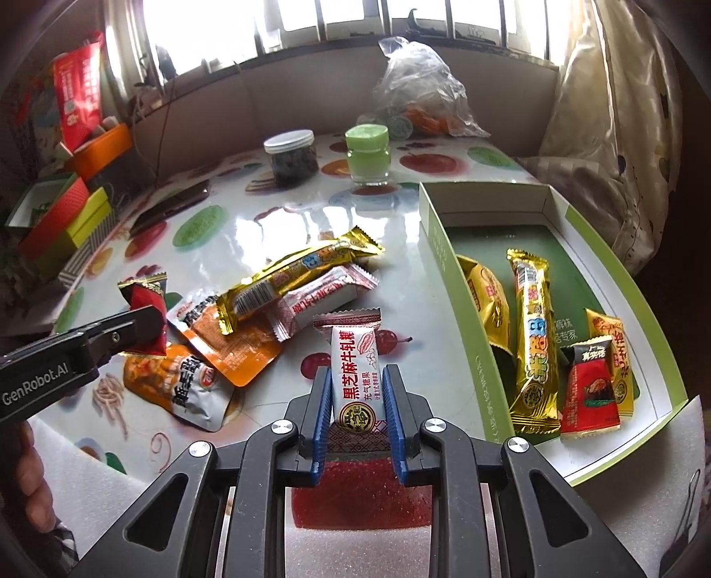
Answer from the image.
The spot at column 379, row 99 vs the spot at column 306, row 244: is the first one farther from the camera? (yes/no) yes
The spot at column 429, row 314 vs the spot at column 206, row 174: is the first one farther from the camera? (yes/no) no
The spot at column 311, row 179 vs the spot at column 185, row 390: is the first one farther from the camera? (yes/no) yes
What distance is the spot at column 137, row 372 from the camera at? 162 millimeters
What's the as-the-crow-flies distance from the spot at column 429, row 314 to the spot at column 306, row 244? 129 millimeters
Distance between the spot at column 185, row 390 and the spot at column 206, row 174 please 479 millimeters
